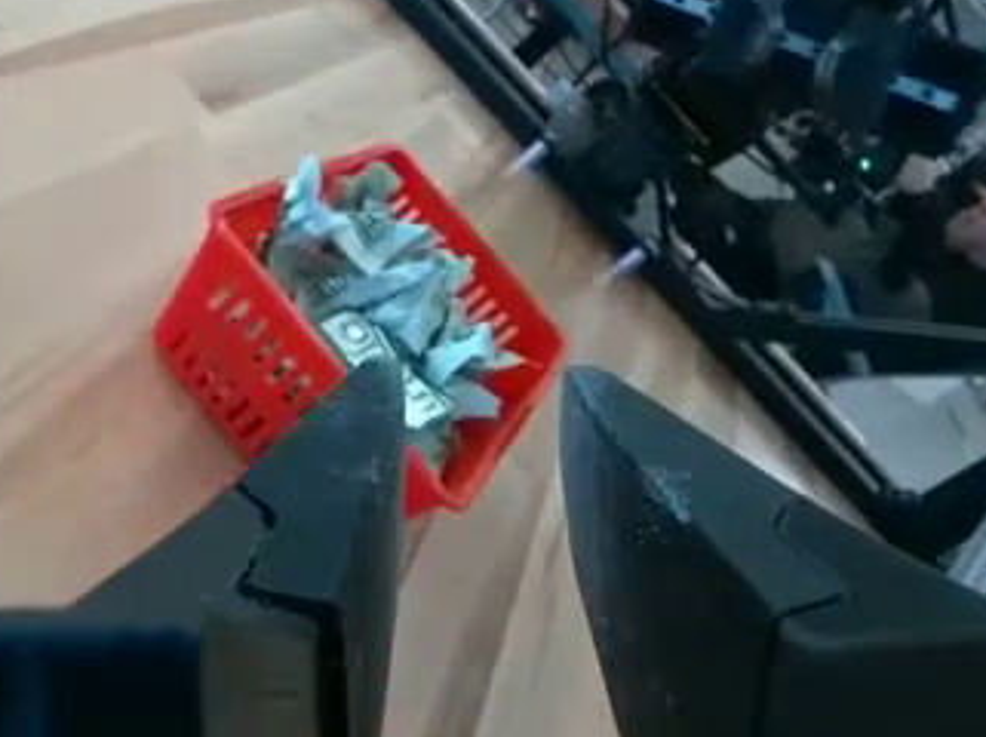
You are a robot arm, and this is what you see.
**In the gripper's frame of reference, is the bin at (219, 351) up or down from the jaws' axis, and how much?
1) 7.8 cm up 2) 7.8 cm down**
2

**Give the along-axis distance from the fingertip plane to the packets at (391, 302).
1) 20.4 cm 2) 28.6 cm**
1

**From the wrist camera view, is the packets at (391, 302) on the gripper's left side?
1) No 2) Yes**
2

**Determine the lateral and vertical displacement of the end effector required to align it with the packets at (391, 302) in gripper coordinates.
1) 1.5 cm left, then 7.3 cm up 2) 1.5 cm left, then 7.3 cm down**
2

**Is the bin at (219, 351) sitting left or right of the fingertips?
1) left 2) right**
1

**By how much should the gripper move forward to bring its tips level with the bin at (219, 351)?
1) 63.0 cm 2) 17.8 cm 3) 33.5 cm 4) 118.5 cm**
2

